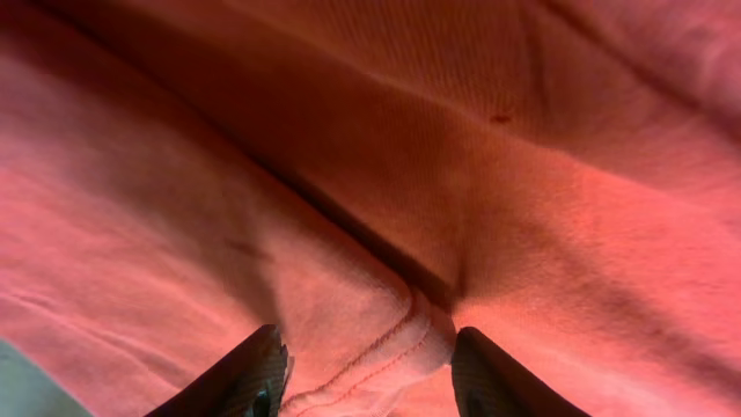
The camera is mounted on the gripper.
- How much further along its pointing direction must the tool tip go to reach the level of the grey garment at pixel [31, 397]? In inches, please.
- About 1.5 in
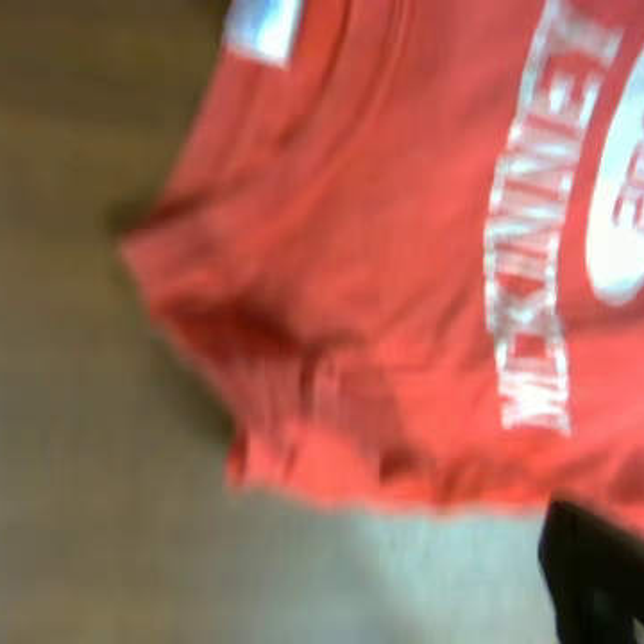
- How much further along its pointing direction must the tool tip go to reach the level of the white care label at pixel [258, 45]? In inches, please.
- About 6.8 in
